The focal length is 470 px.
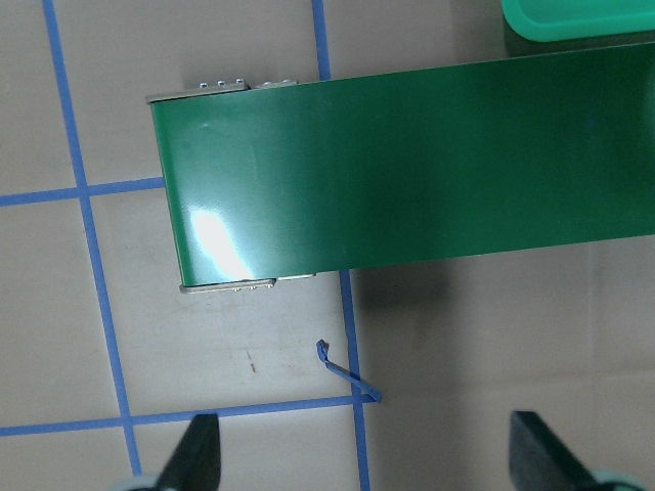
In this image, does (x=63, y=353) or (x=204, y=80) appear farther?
(x=63, y=353)

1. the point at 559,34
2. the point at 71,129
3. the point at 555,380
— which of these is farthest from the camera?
the point at 555,380

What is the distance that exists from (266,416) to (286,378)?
0.153 ft

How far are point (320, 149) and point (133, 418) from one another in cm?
34.4

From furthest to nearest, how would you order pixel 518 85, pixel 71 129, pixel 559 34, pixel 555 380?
pixel 555 380
pixel 71 129
pixel 559 34
pixel 518 85

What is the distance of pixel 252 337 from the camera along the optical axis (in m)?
0.47

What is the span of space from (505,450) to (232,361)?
11.71 inches

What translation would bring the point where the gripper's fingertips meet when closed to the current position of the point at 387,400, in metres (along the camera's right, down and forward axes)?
(0.045, 0.101, 0.324)

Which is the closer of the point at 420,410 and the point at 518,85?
the point at 518,85

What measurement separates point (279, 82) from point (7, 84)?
10.24 inches

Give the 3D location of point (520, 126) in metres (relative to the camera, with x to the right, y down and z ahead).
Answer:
(0.146, -0.092, 0.366)

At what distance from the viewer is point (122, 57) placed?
42.9 centimetres

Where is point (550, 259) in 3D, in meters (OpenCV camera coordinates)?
(0.210, 0.014, 0.457)

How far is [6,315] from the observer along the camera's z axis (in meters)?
0.47

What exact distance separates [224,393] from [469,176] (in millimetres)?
320

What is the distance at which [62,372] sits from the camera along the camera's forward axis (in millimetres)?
483

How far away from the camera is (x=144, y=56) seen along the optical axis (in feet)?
1.41

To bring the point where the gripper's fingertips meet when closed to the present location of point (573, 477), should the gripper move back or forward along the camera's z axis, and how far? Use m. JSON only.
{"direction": "back", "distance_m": 0.051}

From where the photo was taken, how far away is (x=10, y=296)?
0.47 meters

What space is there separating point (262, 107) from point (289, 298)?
0.619 ft

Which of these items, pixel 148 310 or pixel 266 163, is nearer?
pixel 266 163

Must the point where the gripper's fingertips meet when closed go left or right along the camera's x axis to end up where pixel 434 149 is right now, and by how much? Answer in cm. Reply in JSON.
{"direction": "right", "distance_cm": 6.8}

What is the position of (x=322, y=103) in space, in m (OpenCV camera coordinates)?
(-0.007, -0.109, 0.364)

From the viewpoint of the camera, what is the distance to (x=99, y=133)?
44.1 cm

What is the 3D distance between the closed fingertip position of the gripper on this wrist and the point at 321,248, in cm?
23.0

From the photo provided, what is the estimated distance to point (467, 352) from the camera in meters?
0.47

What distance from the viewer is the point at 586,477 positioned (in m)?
0.11
